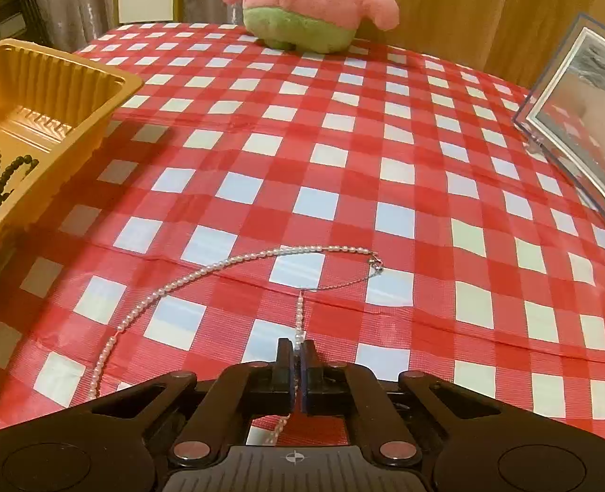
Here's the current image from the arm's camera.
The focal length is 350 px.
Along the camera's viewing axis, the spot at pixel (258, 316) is 7.3 inches out.
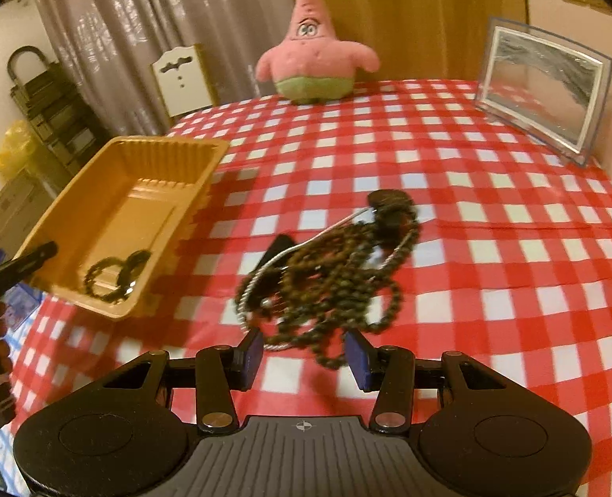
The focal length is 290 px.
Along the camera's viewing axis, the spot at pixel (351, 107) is 19.5 inches out.
